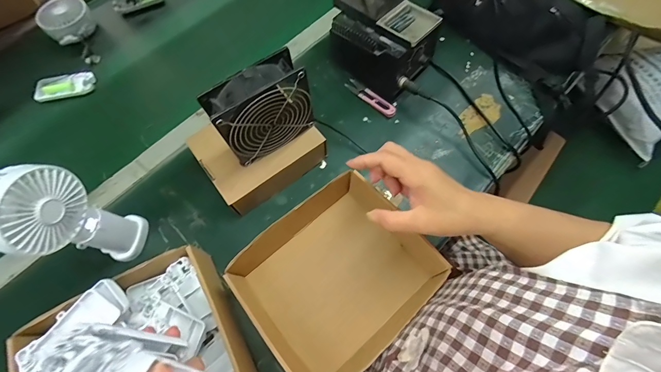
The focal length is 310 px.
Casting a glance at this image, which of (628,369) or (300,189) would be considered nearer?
(628,369)

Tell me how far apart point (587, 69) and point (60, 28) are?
36.71 inches

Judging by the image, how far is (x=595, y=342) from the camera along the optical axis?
0.201 m

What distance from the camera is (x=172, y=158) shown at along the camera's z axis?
0.496 metres

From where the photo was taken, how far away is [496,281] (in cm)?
29.2

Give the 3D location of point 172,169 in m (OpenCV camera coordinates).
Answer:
(-0.248, -0.026, 0.489)

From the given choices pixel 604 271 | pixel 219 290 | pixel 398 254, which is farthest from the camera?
pixel 398 254

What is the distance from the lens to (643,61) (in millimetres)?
1167

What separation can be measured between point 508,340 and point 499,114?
1.272 ft

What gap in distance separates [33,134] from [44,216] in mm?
460

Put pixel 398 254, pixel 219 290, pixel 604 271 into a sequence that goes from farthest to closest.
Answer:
pixel 398 254 → pixel 219 290 → pixel 604 271

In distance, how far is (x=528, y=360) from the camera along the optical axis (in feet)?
0.736

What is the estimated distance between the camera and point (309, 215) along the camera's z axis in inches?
16.01

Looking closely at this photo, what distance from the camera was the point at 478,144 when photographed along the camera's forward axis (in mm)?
496

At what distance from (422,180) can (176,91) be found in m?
0.662

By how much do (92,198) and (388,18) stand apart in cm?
50.9

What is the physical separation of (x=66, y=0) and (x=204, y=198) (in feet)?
1.589

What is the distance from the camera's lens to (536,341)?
0.225 metres

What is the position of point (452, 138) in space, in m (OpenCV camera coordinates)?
(0.201, -0.078, 0.512)

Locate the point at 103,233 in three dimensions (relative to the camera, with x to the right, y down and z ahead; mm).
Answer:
(-279, 58, 382)

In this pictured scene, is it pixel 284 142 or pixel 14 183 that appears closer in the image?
pixel 14 183

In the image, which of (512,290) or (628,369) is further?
(512,290)

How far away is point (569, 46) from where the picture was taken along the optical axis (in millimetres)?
524
